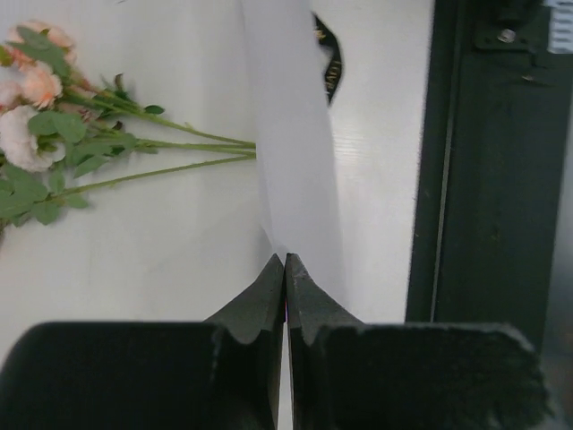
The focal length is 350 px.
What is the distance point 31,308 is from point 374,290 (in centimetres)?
49.9

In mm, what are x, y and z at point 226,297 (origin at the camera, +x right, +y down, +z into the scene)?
(-85, 104, 473)

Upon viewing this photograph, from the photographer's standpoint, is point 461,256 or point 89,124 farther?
point 89,124

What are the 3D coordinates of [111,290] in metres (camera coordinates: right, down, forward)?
(-0.254, 0.100, 0.497)

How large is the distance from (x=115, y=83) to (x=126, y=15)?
0.10 metres

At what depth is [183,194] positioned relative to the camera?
473 mm

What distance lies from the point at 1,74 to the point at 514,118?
69.6 centimetres

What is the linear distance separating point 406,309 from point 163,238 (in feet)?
1.10

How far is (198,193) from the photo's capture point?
47.0 cm

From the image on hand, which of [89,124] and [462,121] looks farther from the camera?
[89,124]

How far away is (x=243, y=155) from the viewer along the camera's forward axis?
458 mm

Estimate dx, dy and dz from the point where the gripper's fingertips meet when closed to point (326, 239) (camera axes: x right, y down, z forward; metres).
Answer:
(0.049, 0.007, 0.299)

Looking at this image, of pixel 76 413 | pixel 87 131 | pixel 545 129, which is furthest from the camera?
pixel 87 131

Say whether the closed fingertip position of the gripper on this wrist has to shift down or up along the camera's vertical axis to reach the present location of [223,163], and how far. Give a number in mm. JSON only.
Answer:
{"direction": "up", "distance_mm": 92}

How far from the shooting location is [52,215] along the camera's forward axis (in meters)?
0.49

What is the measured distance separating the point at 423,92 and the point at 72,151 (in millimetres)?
458

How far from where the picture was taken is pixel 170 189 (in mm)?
475

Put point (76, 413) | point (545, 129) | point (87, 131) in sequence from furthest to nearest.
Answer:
point (87, 131) → point (545, 129) → point (76, 413)

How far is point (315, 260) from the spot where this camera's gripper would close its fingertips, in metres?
0.30

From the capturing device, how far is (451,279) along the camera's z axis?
1.421 ft

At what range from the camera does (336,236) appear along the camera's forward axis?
449 mm

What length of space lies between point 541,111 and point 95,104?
55.9cm

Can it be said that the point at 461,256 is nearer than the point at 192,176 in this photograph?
Yes

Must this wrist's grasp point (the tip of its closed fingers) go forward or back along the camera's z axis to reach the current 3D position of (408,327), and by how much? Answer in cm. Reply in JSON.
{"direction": "back", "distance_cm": 11.6}

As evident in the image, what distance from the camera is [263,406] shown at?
0.218 feet

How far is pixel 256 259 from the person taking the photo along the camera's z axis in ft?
1.52

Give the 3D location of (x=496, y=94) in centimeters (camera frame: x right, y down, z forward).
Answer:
(24.8, -15.1, 41.6)
